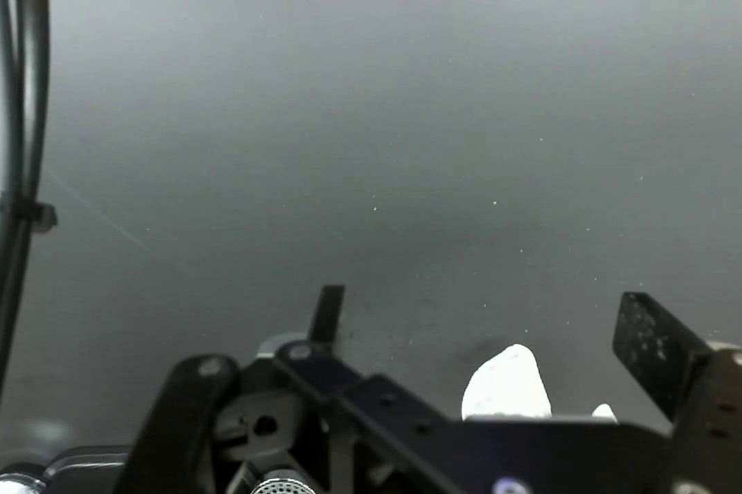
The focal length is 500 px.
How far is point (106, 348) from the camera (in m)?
0.57
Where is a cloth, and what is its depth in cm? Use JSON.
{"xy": [510, 384], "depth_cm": 44.3}
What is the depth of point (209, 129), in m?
0.49
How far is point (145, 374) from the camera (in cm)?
57.9
